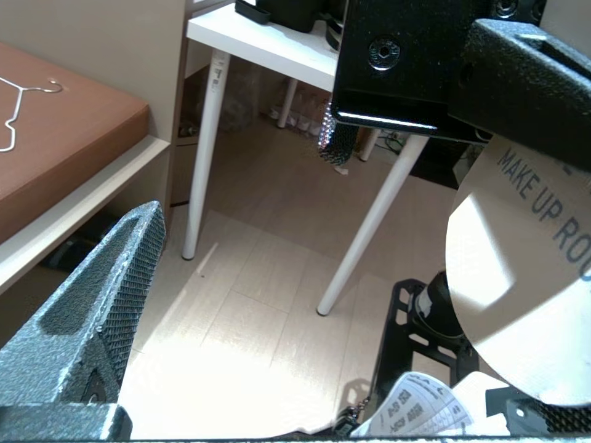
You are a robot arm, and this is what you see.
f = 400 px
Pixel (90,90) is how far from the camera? I'd estimate 0.87 metres.
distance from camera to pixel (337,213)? The camera is 1.65 metres from pixel (337,213).
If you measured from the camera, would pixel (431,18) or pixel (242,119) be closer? It looks like pixel (431,18) is nearer.
